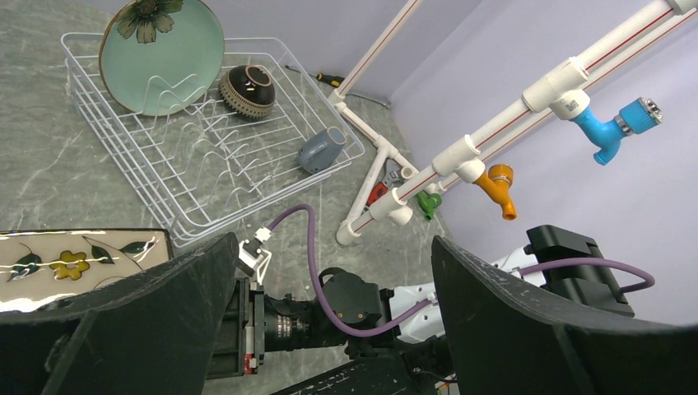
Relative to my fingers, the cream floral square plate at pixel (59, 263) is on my left.
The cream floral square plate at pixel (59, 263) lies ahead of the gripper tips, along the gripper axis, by 10.4 cm.
